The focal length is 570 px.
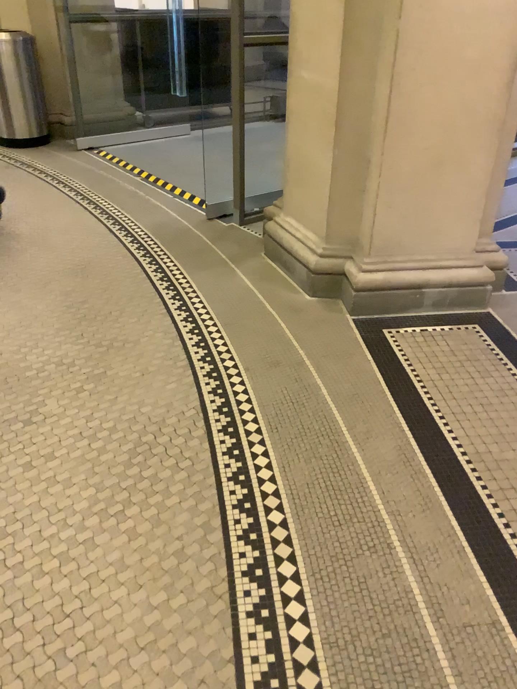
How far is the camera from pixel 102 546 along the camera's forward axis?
1.68 m

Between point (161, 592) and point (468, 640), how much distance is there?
2.66 feet

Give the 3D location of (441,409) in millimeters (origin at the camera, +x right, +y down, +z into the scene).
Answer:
(729, 285, 2260)

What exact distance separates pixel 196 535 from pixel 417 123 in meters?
1.95

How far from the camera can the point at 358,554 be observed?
167cm

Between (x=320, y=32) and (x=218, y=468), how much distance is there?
80.8 inches

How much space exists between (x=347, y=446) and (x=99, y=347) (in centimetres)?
124

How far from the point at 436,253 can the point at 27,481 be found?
2.12m

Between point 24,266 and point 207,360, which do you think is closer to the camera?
point 207,360

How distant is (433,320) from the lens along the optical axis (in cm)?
290

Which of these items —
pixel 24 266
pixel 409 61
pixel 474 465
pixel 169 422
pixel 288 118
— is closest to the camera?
pixel 474 465

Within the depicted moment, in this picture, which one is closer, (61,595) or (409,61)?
(61,595)

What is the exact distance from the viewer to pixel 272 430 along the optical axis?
2137mm

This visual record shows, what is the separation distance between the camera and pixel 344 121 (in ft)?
8.86

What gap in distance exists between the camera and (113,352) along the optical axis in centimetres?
258

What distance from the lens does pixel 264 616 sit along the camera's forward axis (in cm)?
150

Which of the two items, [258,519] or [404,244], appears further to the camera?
[404,244]

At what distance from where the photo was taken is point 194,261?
136 inches

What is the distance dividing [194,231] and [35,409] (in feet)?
6.48

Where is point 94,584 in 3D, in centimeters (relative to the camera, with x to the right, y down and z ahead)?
(-45, 68, 157)

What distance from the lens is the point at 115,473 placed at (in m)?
1.93

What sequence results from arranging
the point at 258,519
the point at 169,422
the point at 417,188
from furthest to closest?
the point at 417,188 > the point at 169,422 > the point at 258,519

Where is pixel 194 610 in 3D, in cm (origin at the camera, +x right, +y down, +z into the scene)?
(-17, 73, 151)
